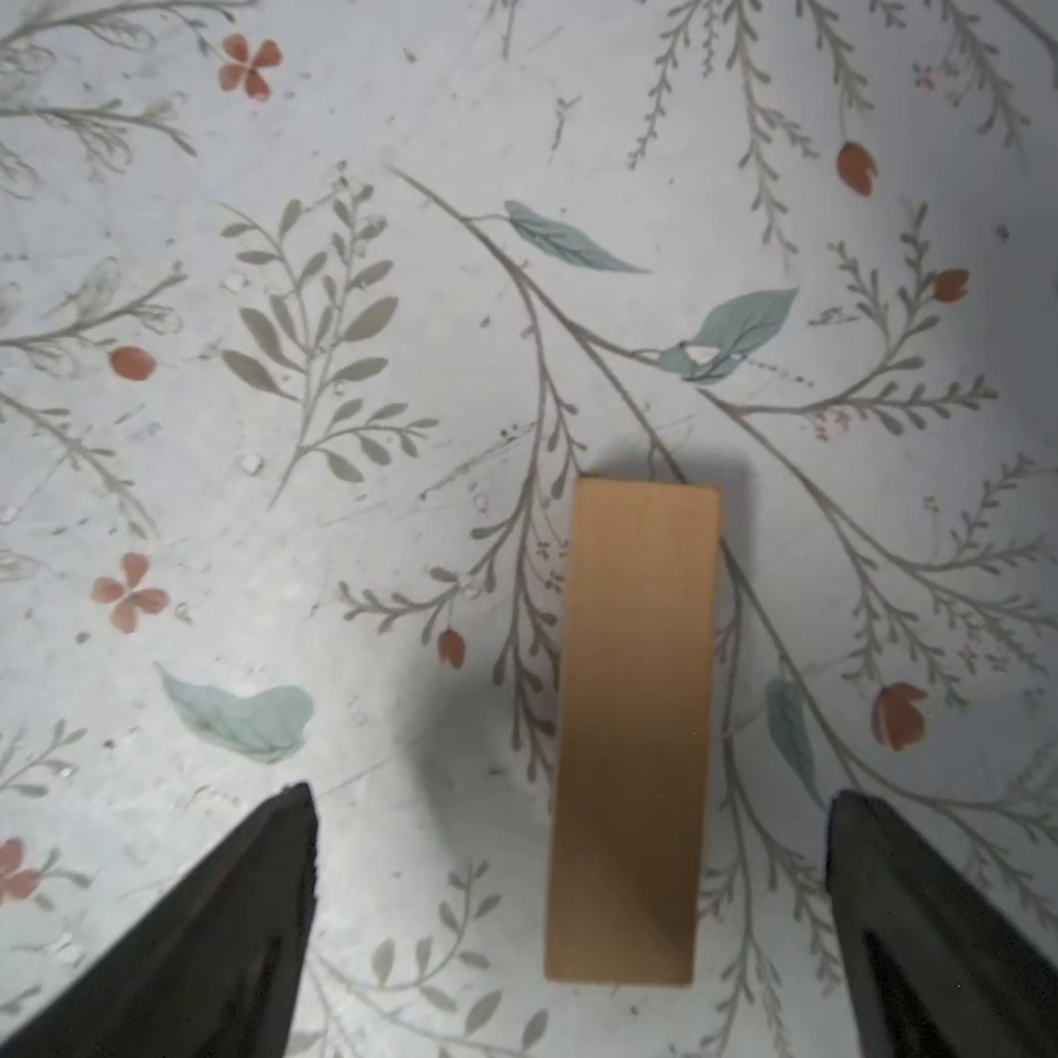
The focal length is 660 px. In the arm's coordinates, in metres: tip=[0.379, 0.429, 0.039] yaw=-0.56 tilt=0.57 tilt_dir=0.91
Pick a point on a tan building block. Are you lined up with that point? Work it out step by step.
Tan building block: at (631, 725)
Spot straight below the gripper: (582, 808)
Offset right in the image ≈ 0.008 m
Offset up in the image ≈ 0.012 m
Image right, in the arm's axes = (cos(yaw), sin(yaw)) = (cos(-0.56), sin(-0.56)) = (0.847, -0.531)
Image up, in the arm's axes = (-sin(yaw), cos(yaw)) = (0.531, 0.847)
Move = offset right · image right + offset up · image up = 0.008 · (0.847, -0.531) + 0.012 · (0.531, 0.847) = (0.013, 0.006) m
New position = tip + move = (0.379, 0.429) + (0.013, 0.006) = (0.392, 0.435) m
Distance to move = √(0.013² + 0.006²) = 0.014 m
Lined up (within 0.02 m)? 0.014 < 0.02, so yes
